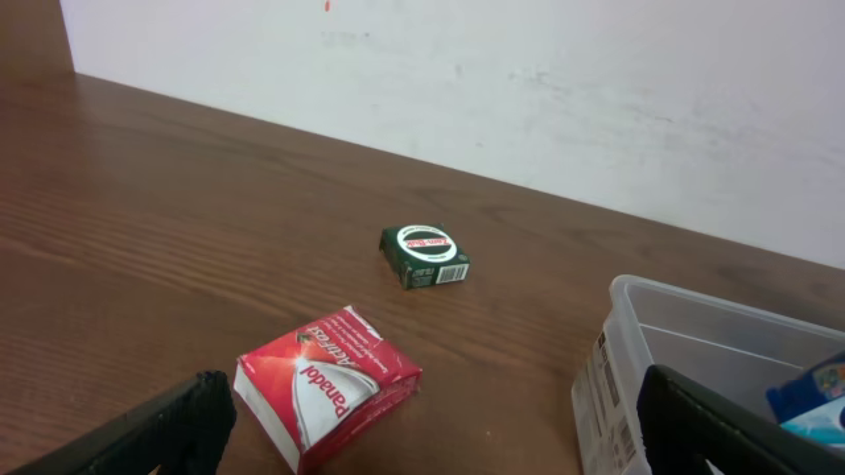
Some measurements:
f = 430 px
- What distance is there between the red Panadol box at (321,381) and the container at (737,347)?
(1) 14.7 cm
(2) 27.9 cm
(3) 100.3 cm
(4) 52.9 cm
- (2)
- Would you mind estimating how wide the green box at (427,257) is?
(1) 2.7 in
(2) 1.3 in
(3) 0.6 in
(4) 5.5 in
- (1)
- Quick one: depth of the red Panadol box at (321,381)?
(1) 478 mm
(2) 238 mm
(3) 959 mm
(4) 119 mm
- (2)
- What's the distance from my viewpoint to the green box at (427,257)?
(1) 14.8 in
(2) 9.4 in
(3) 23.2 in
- (1)
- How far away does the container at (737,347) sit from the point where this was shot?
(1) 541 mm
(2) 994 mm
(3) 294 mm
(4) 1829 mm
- (3)
